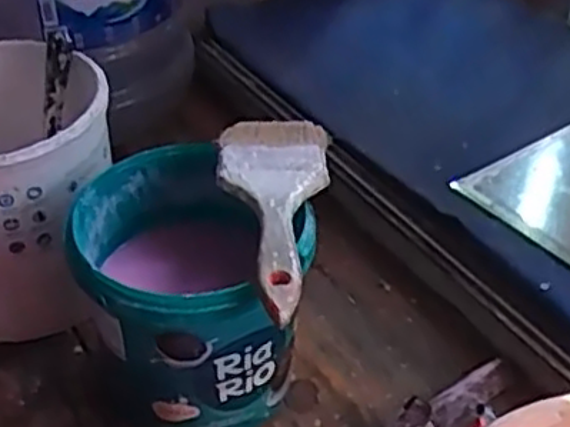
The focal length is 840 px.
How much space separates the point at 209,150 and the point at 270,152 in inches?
2.23

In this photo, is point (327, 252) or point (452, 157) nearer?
point (327, 252)

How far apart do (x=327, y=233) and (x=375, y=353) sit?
0.111 m

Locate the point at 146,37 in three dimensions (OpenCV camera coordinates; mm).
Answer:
(-133, -168, 793)

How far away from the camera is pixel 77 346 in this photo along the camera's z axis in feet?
2.182

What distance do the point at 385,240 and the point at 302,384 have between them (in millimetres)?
148

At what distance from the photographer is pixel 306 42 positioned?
94.7 centimetres

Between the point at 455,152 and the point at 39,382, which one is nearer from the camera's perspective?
the point at 39,382

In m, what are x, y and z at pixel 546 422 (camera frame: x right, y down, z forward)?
(0.134, 0.108, 0.451)

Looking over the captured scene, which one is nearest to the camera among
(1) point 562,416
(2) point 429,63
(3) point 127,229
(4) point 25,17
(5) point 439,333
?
(1) point 562,416

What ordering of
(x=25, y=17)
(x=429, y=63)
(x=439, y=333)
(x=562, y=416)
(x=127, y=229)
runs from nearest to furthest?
(x=562, y=416) < (x=127, y=229) < (x=439, y=333) < (x=25, y=17) < (x=429, y=63)

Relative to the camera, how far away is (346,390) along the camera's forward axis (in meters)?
0.642

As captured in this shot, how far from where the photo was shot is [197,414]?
1.898ft

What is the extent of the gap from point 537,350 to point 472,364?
0.049 metres

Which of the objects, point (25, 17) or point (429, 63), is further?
point (429, 63)

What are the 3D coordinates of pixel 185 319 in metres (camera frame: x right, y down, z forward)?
(-0.061, 0.065, 0.511)

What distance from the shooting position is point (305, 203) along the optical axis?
1.844 feet

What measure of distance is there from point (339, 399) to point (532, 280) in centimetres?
17.3

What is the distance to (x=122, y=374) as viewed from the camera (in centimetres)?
63.1

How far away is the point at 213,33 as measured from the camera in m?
0.950

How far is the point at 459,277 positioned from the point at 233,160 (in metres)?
0.223

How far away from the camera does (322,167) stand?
574mm

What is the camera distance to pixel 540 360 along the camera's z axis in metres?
0.641
